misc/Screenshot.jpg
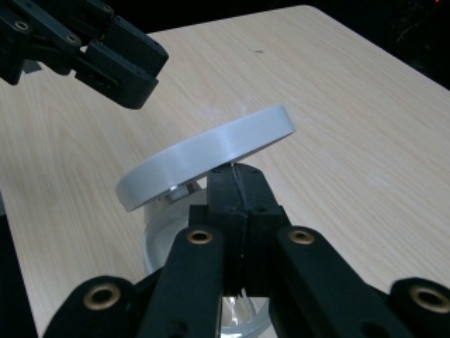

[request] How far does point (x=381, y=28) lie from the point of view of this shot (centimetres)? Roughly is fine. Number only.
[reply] 170
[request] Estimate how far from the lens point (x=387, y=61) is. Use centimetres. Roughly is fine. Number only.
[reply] 51
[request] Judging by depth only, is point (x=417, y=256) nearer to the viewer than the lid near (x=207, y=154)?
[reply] Nope
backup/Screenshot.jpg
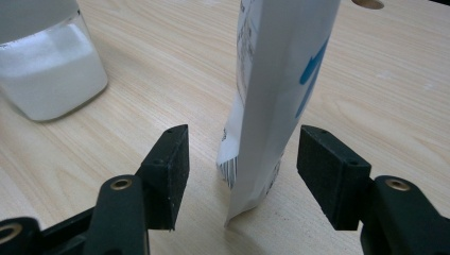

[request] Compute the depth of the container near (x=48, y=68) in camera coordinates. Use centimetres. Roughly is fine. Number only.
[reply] 16
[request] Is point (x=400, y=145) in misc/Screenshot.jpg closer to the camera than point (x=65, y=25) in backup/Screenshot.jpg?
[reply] Nope
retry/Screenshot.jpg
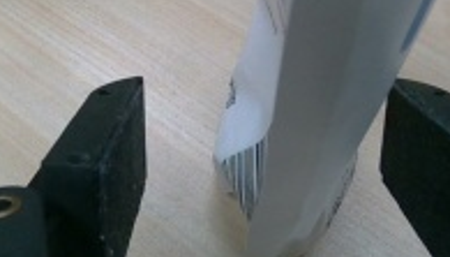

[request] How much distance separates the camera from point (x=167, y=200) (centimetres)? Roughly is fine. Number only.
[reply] 16
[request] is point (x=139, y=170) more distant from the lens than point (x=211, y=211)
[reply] Nope
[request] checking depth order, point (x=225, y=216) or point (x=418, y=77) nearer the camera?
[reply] point (x=225, y=216)
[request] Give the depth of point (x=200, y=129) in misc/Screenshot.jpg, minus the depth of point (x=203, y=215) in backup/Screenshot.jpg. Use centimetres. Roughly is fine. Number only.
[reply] 21
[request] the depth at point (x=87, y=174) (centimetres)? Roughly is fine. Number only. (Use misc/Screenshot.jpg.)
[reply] 29
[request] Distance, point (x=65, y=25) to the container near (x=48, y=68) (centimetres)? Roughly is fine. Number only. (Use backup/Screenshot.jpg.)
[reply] 3
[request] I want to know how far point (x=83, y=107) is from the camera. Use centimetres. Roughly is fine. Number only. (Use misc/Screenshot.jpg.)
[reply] 34
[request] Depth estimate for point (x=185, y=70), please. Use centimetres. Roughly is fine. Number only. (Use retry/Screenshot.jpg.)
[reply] 18
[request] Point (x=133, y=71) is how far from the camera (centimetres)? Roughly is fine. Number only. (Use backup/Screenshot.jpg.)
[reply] 22
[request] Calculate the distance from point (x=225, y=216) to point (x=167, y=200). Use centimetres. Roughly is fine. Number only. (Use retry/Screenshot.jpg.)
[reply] 2
